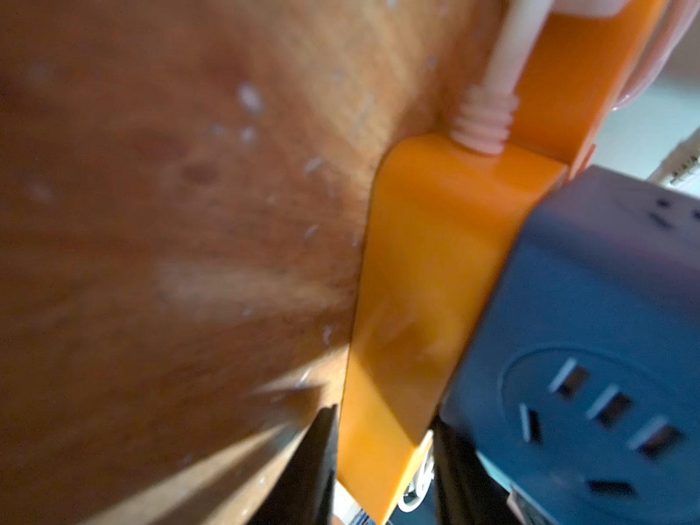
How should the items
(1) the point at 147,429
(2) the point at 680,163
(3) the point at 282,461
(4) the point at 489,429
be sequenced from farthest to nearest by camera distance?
(2) the point at 680,163, (3) the point at 282,461, (4) the point at 489,429, (1) the point at 147,429

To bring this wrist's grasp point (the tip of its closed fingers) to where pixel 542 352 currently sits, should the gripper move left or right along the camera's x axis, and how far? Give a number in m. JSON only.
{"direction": "right", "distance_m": 0.029}

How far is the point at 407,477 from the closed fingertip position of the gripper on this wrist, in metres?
0.038

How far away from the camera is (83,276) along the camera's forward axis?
3.3cm

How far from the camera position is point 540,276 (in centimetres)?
5.1

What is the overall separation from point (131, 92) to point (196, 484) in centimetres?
7.1

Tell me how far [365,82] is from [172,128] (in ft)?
0.100

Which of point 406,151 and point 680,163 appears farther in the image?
point 680,163

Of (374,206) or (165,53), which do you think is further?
(374,206)

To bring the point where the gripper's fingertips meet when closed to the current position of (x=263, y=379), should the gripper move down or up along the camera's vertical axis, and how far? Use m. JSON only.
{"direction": "up", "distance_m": 0.024}

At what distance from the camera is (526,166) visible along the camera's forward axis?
62 millimetres

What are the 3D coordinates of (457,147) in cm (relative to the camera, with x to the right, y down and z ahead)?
(2.5, -2.5, 6.5)

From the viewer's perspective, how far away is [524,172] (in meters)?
0.060

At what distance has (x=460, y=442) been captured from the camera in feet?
0.252

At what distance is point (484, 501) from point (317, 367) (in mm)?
48

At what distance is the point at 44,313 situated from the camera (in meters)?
0.033

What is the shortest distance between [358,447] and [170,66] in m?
0.126

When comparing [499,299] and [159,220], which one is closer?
[159,220]

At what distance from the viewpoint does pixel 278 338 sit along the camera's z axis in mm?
64

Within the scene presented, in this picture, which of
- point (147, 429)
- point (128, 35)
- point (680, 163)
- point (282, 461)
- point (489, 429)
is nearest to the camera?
point (128, 35)

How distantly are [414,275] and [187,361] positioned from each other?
0.149 feet

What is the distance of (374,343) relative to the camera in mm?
87

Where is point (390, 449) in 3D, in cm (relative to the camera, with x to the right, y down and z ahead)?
(1.5, 6.2, 10.5)

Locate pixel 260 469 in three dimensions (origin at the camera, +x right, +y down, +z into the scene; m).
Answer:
(-0.025, 0.055, 0.088)

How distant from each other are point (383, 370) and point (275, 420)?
32mm

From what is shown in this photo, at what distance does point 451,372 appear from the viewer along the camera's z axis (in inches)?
2.84

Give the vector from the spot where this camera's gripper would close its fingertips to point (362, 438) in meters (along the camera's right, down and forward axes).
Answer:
(-0.005, 0.015, 0.019)
